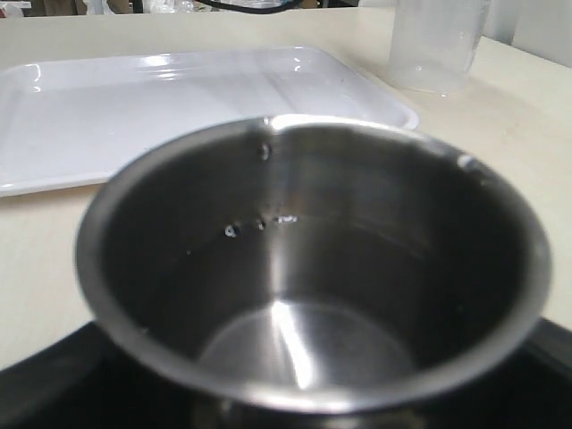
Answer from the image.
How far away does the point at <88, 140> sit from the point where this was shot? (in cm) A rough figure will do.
roughly 27 centimeters

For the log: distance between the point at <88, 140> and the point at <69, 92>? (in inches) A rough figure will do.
roughly 3 inches

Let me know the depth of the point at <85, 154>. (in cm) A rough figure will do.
roughly 26 centimeters

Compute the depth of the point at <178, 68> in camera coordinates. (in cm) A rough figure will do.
roughly 38 centimeters

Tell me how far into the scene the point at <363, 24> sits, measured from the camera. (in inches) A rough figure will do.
roughly 22 inches

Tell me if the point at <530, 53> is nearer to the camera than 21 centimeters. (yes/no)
no

